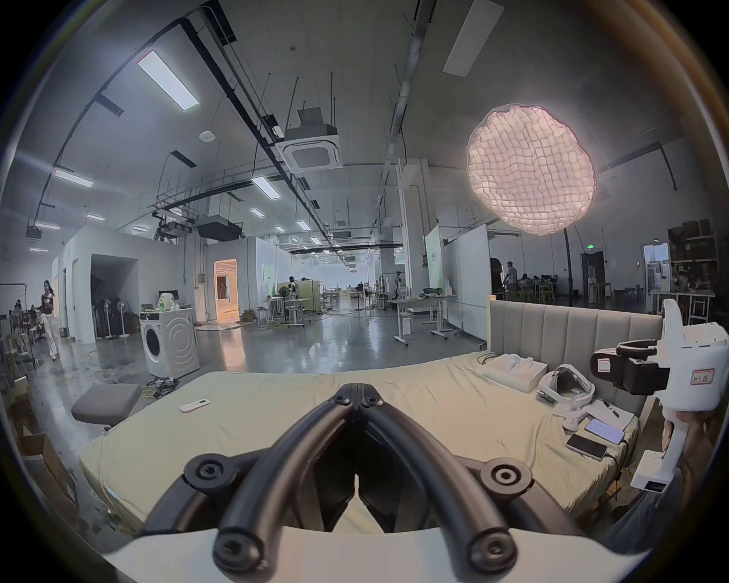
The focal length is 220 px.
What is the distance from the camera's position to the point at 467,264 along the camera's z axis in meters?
3.47

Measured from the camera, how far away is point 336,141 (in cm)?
284.0

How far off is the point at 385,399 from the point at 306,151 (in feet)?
12.06

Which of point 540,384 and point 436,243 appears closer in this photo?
point 540,384

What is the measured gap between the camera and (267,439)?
0.58 m

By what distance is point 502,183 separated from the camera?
1059 mm

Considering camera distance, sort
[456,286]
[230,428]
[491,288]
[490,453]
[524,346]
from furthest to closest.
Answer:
1. [456,286]
2. [491,288]
3. [524,346]
4. [230,428]
5. [490,453]

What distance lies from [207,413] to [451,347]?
10.434ft

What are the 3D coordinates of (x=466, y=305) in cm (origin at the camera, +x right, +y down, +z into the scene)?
(182.5, 23.6, 359.5)

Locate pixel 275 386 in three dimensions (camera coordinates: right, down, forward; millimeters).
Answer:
(-489, 512, 1037)

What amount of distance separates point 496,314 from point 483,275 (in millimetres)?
1975

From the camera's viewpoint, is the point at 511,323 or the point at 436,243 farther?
the point at 436,243

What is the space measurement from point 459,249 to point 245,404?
3982 mm

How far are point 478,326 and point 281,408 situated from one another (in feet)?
10.66

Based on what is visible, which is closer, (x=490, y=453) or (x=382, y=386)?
(x=490, y=453)

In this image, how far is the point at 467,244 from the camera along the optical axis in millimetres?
3385

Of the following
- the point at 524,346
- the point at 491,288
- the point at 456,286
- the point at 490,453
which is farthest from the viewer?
the point at 456,286

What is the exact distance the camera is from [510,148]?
0.84 meters

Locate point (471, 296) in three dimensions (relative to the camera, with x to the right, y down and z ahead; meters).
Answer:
(1.818, 0.069, 3.421)

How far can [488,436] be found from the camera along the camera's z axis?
51.8 centimetres

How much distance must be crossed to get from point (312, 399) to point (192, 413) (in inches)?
22.78

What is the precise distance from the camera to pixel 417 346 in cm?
340.5

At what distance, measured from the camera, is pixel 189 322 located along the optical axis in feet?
7.12
